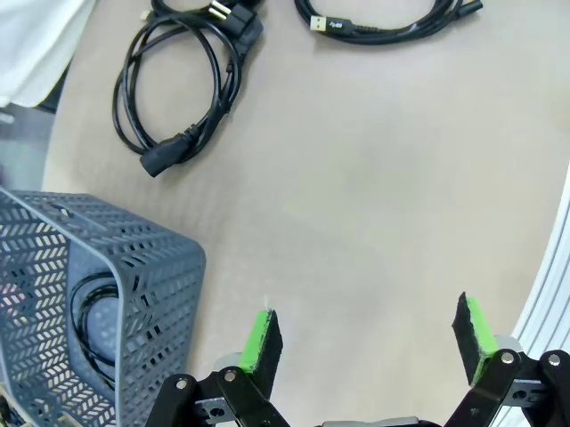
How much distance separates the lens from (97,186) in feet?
1.114

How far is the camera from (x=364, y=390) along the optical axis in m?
0.274

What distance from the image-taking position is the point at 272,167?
0.922 feet

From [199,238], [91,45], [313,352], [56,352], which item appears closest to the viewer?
[313,352]

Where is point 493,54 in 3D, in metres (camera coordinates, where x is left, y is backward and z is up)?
(-0.186, -0.219, 0.147)

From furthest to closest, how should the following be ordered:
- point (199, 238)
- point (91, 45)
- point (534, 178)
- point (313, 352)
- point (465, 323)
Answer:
point (91, 45)
point (199, 238)
point (313, 352)
point (534, 178)
point (465, 323)

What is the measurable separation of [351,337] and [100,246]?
22.0 centimetres

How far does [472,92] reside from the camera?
23.0 centimetres

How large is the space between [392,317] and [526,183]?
6.63 inches

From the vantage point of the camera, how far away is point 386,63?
0.811 ft

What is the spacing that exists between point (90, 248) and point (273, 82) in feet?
0.676

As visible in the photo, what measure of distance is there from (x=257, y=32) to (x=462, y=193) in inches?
8.94

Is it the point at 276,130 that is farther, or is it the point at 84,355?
the point at 84,355

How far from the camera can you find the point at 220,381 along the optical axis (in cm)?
9.2

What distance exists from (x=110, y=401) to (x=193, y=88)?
430mm

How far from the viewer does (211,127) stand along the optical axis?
275 millimetres

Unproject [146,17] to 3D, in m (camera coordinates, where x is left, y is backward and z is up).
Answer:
(0.164, -0.303, 0.237)

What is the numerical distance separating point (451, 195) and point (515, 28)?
18.1cm

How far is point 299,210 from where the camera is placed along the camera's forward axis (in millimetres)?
278

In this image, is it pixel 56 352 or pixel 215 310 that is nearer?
pixel 215 310

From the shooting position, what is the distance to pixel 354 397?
277 millimetres

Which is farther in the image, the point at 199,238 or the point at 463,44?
the point at 199,238

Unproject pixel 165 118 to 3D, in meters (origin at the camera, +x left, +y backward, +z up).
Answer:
(0.124, -0.308, 0.103)
